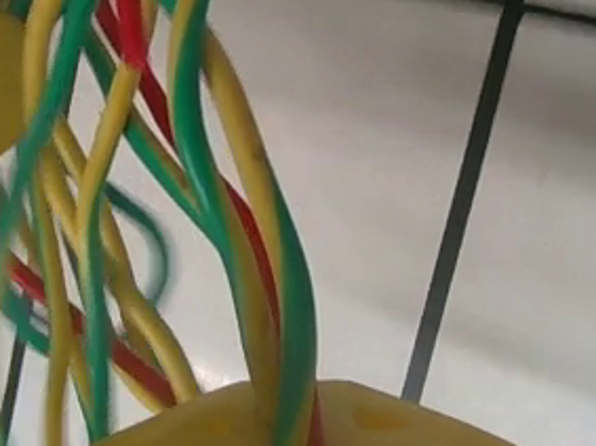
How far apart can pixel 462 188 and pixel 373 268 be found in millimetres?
25

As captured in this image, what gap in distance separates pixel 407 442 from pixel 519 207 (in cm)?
9.3

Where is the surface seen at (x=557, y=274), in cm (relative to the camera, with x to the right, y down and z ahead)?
(4.9, 0.9, 16.0)

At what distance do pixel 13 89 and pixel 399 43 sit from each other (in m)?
0.084

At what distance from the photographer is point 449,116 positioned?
0.537 feet

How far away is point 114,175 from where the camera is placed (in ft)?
0.648

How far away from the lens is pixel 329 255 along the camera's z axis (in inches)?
7.03

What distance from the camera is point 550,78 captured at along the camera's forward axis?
0.508 feet

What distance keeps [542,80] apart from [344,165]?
4.3 centimetres

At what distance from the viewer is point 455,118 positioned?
16.3 centimetres

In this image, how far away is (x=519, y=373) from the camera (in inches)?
6.54

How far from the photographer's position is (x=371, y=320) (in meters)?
0.177

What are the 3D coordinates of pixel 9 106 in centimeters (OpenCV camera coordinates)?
(-3.7, -1.5, 10.6)

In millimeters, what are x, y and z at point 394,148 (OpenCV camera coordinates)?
(20, -15, 169)

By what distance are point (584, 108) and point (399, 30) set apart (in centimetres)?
3.9

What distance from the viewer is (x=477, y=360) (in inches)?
6.65

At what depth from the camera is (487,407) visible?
6.68 inches
